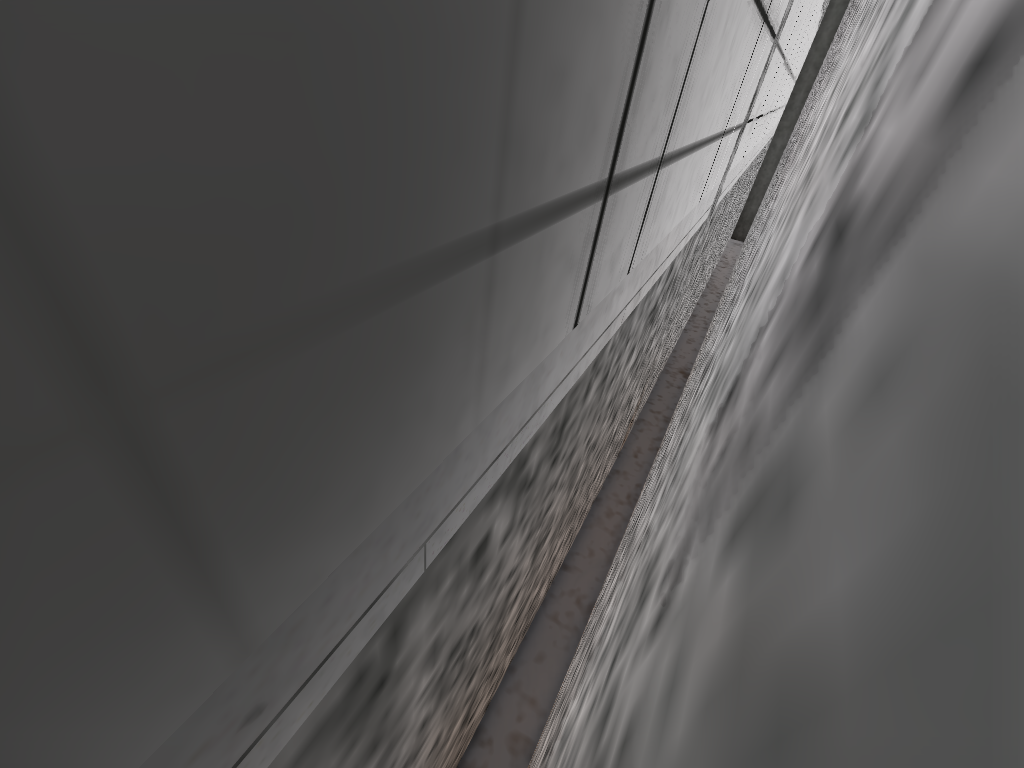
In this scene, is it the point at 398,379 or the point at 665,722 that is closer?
the point at 665,722

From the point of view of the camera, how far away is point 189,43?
0.245ft

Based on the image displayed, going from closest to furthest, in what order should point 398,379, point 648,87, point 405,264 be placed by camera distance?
point 405,264
point 398,379
point 648,87

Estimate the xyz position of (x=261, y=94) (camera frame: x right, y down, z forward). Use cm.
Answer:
(-5.0, -5.7, 8.8)

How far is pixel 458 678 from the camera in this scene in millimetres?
515

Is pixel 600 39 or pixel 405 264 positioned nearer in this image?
pixel 405 264

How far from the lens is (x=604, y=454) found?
3.566ft

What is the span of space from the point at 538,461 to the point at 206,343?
37.2 centimetres

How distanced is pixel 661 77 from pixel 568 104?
163 mm

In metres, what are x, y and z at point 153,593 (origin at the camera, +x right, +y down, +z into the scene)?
(-0.089, 0.052, 0.110)

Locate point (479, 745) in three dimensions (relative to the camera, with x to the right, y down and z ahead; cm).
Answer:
(-6.5, 72.6, 88.9)

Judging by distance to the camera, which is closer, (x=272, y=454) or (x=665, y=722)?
(x=665, y=722)

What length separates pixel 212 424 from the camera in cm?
10.6

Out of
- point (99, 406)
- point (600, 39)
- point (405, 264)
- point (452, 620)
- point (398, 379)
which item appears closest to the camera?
point (99, 406)

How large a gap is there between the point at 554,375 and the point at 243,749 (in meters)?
0.286

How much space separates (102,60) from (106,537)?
3.52 inches

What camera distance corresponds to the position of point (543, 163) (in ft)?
0.675

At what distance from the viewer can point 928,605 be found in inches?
1.56

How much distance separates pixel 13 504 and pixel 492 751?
1077 mm

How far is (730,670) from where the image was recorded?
0.078 metres

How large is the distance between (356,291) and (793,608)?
0.411 feet

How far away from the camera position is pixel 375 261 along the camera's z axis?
0.438 ft

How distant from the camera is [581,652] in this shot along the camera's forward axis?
2.321 feet
